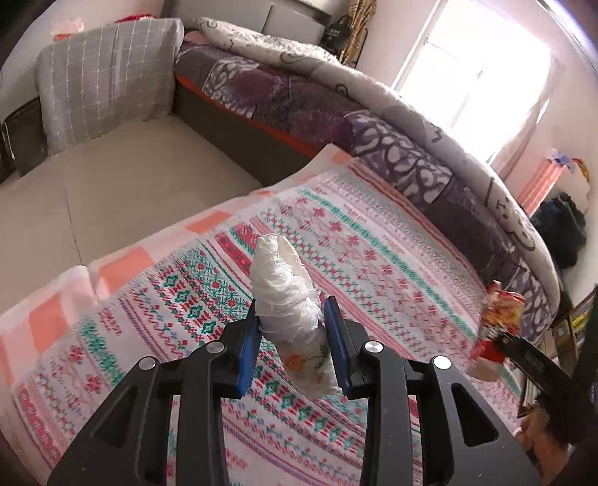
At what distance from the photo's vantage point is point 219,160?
773 mm

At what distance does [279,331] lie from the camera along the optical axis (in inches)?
3.82

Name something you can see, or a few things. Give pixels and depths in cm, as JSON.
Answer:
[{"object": "crumpled white paper wad", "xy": [288, 295], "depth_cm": 9.6}, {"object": "patterned bed cover", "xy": [374, 254], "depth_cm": 28.5}]

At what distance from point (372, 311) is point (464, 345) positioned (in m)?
0.172

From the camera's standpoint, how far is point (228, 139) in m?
0.729

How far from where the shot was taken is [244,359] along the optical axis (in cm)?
7.3

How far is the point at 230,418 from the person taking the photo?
5.27 inches

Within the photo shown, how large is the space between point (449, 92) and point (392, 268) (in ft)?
8.221

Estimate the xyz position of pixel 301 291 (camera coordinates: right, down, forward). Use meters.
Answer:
(0.003, 0.019, 0.100)

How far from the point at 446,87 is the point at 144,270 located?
2.724m

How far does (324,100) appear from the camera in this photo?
48.7 cm

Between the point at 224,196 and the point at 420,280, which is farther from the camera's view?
the point at 224,196

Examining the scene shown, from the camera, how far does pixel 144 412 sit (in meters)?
0.041

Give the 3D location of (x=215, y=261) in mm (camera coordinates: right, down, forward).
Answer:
(-76, 13, 212)

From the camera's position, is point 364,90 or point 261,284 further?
point 364,90

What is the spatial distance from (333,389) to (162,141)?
100.3 centimetres

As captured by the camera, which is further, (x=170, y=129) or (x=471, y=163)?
(x=170, y=129)

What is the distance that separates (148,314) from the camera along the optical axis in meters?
0.158
